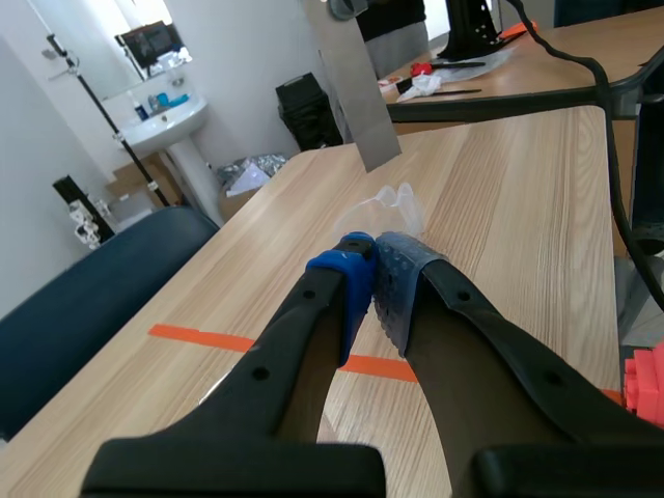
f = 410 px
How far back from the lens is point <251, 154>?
262.0cm
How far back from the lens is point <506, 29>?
113.6cm
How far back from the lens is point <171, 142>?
221.8cm
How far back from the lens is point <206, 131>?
247.9cm
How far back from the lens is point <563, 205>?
47.0cm
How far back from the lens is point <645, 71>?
64.0cm
